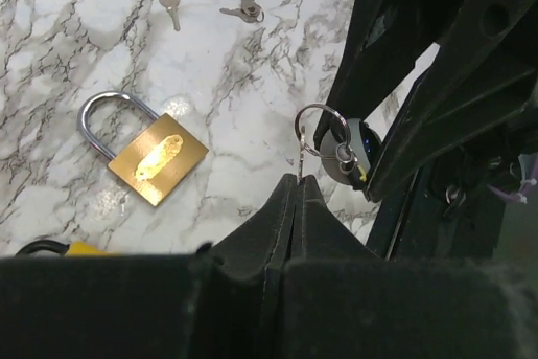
**Tell me the actual length of the small brass padlock. Answer in centimeters.**
9.9 cm.

**How far is the small brass padlock from where the picture was taken in centimeters?**
33.8 cm.

